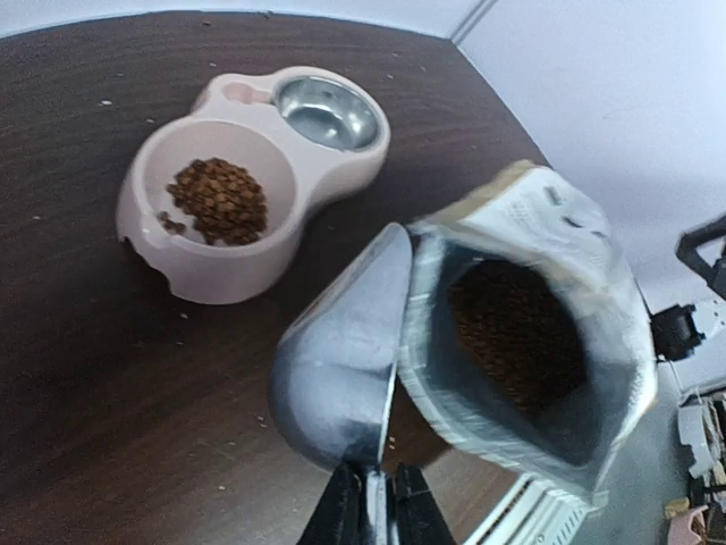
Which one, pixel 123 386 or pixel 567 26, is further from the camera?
pixel 567 26

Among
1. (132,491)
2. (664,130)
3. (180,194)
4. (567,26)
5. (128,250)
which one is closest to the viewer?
(132,491)

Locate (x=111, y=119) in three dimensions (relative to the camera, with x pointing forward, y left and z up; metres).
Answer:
(0.283, 0.249, 0.156)

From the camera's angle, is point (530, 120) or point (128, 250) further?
point (530, 120)

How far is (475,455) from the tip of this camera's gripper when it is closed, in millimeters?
282

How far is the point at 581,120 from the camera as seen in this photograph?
67.7cm

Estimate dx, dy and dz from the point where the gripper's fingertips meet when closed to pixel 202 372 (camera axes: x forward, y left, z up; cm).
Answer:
(15.6, 12.2, -1.0)

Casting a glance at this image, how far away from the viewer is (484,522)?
304 mm

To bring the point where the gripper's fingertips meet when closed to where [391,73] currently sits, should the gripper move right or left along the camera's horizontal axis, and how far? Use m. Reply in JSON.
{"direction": "right", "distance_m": 0.030}

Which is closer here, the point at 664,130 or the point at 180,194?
the point at 180,194

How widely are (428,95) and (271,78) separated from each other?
321mm

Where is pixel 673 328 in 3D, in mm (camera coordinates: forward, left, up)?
(457, -459, -68)

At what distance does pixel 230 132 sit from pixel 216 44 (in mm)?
212

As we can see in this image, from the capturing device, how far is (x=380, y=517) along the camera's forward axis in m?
0.074

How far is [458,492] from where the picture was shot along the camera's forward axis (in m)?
0.307

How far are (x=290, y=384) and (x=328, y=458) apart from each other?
2.1 centimetres

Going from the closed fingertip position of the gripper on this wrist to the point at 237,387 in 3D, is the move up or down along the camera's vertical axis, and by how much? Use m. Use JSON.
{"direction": "down", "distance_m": 0.022}

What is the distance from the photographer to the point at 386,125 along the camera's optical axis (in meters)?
0.388

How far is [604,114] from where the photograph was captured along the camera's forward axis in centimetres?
63.6

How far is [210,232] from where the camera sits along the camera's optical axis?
11.42 inches

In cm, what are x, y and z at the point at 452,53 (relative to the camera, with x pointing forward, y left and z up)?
(72.2, -17.4, 50.3)

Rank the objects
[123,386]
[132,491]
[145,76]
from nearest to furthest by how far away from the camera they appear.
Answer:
[132,491]
[123,386]
[145,76]

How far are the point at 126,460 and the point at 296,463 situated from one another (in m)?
0.122

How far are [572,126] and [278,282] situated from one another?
28.37 inches

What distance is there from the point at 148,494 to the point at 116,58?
42.9 cm

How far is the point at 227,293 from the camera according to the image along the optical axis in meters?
0.270

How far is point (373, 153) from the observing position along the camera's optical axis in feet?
1.175
